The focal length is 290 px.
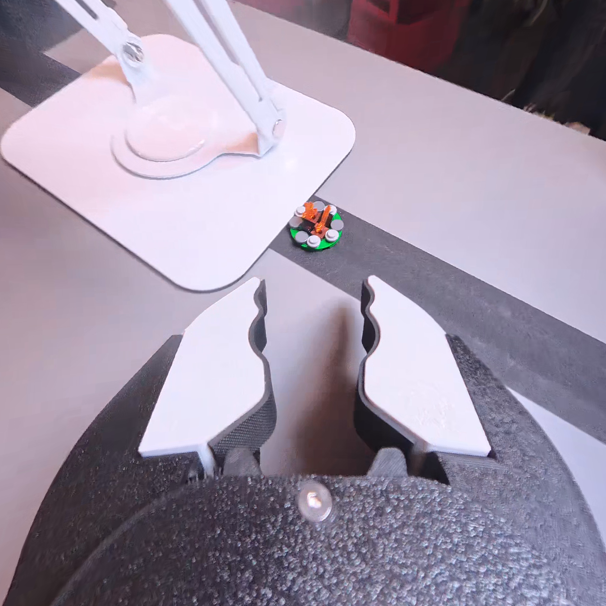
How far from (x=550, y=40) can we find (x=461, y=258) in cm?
102.1

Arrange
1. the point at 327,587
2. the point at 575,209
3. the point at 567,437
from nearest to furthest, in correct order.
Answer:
the point at 327,587, the point at 567,437, the point at 575,209

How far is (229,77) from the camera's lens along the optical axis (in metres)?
0.14

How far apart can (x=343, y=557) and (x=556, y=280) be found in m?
0.18

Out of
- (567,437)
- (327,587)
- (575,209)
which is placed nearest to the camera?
(327,587)

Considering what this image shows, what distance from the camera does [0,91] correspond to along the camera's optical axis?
0.815 feet

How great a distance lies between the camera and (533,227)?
0.17 metres

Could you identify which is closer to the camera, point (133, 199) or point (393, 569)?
point (393, 569)

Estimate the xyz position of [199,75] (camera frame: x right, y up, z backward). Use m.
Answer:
(-0.082, 0.181, -0.231)

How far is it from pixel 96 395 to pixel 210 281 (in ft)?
0.27

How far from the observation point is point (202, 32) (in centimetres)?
11.5

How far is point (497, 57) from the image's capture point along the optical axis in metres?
1.28

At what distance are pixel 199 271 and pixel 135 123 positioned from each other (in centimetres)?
12.6

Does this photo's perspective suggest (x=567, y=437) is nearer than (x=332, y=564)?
No

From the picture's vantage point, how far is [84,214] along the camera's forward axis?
192 mm

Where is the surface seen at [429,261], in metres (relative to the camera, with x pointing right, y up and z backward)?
(0.075, 0.025, -0.167)

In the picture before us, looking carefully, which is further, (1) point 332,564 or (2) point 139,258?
(2) point 139,258

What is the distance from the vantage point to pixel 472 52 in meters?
1.31

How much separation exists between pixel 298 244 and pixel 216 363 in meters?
0.11

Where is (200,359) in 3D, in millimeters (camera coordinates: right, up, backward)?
(-29, -16, -85)

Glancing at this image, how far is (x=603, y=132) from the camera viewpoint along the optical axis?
3.511ft

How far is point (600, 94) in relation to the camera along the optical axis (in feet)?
3.55

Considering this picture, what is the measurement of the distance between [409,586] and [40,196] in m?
0.28
